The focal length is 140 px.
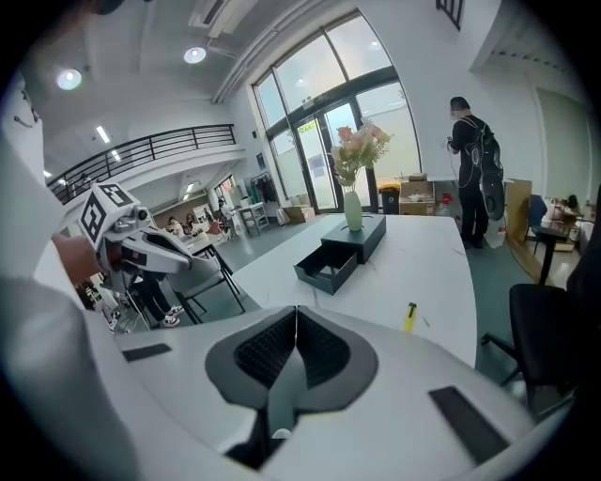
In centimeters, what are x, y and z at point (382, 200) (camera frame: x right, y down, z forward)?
(156.9, -67.1, 238.3)

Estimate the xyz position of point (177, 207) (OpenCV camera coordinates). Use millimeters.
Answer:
(-4684, -1129, 4413)

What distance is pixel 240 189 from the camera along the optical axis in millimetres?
4708

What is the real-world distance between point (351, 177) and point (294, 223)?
3417mm

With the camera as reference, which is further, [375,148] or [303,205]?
[303,205]

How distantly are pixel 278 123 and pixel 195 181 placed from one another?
11.456ft

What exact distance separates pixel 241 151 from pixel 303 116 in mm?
2365

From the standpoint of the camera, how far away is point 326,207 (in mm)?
3622

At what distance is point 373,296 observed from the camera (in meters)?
0.28

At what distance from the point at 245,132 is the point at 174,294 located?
4639 mm

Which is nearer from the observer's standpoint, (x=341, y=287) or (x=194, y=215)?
(x=341, y=287)

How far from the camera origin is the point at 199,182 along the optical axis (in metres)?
4.46

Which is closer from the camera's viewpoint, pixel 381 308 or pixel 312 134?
pixel 381 308

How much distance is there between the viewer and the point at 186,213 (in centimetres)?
470.3

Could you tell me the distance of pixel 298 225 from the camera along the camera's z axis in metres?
3.46

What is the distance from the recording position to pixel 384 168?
2396 millimetres

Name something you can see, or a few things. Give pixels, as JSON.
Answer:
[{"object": "standing person", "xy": [474, 170]}]

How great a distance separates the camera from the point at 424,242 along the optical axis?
37.3 cm
